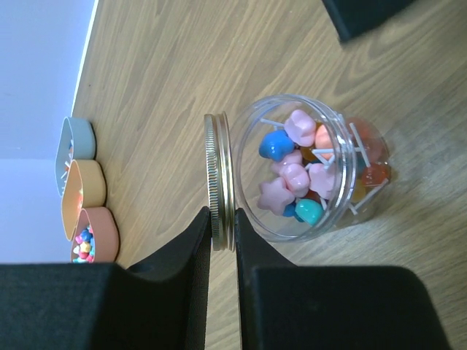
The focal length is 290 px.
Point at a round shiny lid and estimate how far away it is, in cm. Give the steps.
Pixel: (220, 169)
Opposite edges: (215, 114), (224, 249)
Apparent span = sqrt((224 - 215)^2 + (249 - 114)^2) = 135 px
Actual span: about 6.8 cm
Distance from the camera = focal length * actual span / apparent span = 290 * 6.8 / 135 = 14.6 cm
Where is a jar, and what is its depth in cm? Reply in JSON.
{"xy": [355, 189], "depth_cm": 17.0}
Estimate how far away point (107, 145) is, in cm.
52.6
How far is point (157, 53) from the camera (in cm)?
37.5
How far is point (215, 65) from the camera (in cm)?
28.8
